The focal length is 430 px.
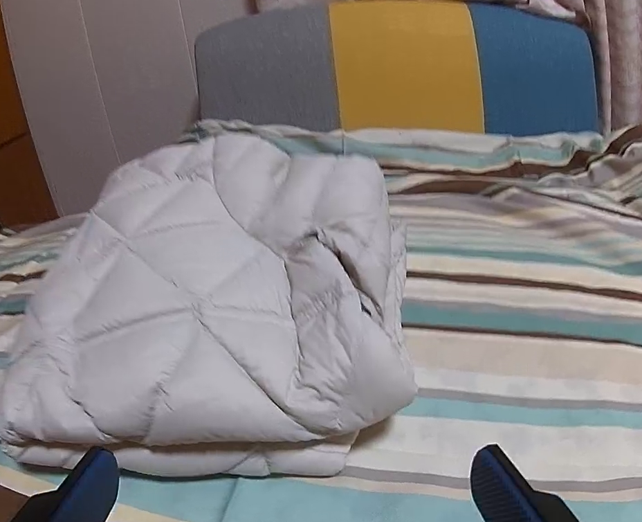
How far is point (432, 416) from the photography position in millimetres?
271

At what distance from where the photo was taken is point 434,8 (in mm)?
1007

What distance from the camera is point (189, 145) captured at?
0.406 meters

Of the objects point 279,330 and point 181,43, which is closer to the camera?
point 279,330

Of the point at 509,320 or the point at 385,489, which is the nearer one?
the point at 385,489

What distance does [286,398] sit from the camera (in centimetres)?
22.6

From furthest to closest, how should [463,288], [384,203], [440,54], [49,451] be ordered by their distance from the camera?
[440,54], [463,288], [384,203], [49,451]

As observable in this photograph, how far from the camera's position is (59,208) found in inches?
68.07

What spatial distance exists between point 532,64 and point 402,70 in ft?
1.213

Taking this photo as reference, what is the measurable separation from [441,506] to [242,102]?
3.608ft

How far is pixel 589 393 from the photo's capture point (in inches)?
10.71

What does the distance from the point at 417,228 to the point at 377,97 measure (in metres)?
0.666

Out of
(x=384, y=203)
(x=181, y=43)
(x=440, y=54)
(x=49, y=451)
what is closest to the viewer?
(x=49, y=451)

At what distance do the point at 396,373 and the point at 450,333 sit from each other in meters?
0.128

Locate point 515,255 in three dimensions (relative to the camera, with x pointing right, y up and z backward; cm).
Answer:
(22.0, 1.2, -45.1)

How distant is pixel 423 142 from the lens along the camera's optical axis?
103.8 centimetres

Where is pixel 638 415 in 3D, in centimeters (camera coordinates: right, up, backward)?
(24.8, -10.4, -24.6)

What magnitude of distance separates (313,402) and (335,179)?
0.582 feet

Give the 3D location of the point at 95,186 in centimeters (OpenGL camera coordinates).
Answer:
(-95.7, 35.4, -165.4)

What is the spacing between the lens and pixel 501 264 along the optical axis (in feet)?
1.440

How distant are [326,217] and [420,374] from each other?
13.5 centimetres

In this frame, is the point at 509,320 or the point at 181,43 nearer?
the point at 509,320

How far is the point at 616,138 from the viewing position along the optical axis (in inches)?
34.29
